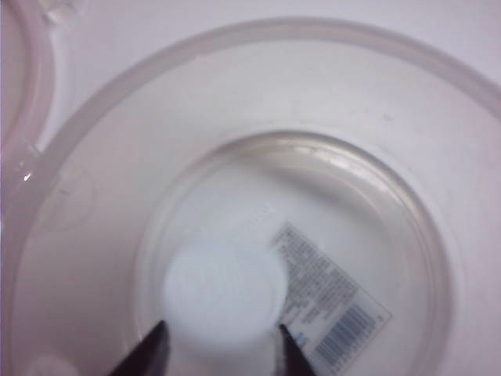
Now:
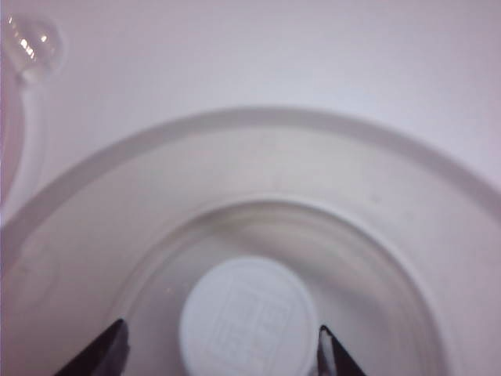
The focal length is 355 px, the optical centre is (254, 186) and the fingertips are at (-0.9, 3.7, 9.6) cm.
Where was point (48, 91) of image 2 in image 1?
[73, 30]
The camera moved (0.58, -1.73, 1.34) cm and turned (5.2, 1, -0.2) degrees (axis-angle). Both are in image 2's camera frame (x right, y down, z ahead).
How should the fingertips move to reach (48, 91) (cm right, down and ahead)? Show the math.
Same point in image 1: (73, 30)
Lens distortion: small
Corrected for the turn = (73, 30) rotated by (-5.2, -1, 0.2) degrees = (72, 65)
Parallax in y = 65 - 91 = -26 px
Pixels from centre = 65 - 186 = -121 px
Depth = (focal length * move down - pixels from centre * move ahead) / parallax = (355 * (-1.73) - (-121) * 1.34) / (-26) = (-614.15 - (-162.14)) / (-26) = -452.01 / (-26) = 17.4 cm
Right of the camera = (x - centre x) * depth / focal length = (48 - 254) * 17.4 / 355 = -10.1 cm
Down from the camera = (y - centre y) * depth / focal length = (91 - 186) * 17.4 / 355 = -4.7 cm
Offset = (right, down, depth) - fingertips = (-10.1, -4.7, 17.4) - (-0.9, 3.7, 9.6) = (-9.2, -8.4, 7.8) cm
Between the fingers? no
